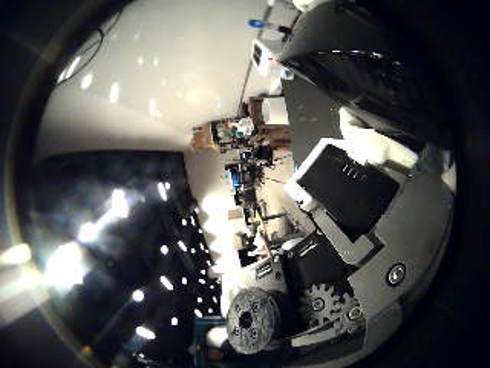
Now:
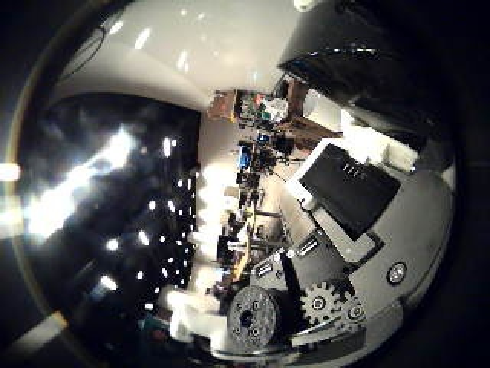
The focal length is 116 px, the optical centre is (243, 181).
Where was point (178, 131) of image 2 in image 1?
[168, 174]
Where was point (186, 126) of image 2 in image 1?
[173, 168]
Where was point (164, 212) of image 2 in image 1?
[177, 253]
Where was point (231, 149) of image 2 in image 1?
[221, 176]
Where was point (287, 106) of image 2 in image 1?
[251, 121]
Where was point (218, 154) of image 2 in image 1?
[210, 184]
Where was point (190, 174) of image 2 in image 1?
[190, 210]
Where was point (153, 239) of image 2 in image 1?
[176, 282]
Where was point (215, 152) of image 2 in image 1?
[207, 184]
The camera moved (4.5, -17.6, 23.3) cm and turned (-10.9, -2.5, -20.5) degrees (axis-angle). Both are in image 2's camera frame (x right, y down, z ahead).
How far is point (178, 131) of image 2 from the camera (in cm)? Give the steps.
In image 1: (168, 174)
Lens distortion: too large to triangulate
Estimated depth ≈ 401.7 cm
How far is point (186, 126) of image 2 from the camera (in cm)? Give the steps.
In image 1: (173, 168)
Lens distortion: too large to triangulate
Estimated depth ≈ 440.2 cm
